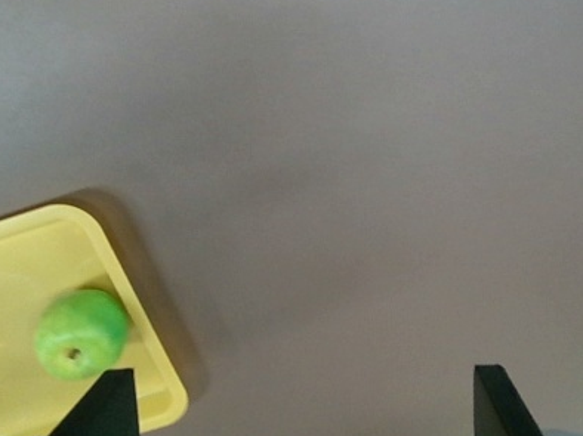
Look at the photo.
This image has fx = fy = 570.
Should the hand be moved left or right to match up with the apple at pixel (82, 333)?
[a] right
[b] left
[b] left
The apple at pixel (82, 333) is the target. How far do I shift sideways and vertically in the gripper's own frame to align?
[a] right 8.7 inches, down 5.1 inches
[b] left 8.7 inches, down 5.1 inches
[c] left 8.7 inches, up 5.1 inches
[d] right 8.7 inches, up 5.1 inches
[b] left 8.7 inches, down 5.1 inches
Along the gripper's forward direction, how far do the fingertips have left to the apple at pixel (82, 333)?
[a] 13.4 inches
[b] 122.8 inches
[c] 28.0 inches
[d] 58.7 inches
[a] 13.4 inches
